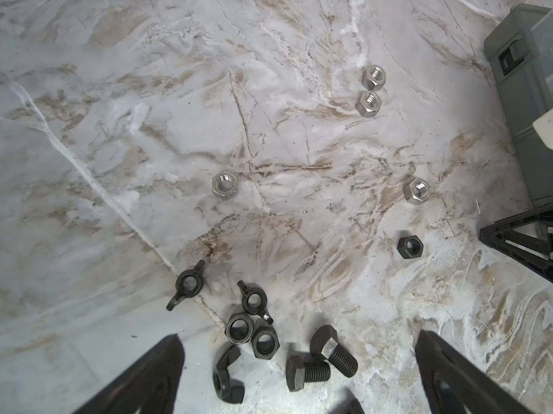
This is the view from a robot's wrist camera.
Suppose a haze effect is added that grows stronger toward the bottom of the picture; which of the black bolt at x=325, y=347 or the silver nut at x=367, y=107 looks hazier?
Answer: The black bolt.
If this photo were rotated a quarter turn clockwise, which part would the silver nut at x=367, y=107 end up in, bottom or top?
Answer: Bottom.
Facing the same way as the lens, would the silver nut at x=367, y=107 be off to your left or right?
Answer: Right.
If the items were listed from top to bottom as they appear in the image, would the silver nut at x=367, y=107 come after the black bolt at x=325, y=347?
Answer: No.
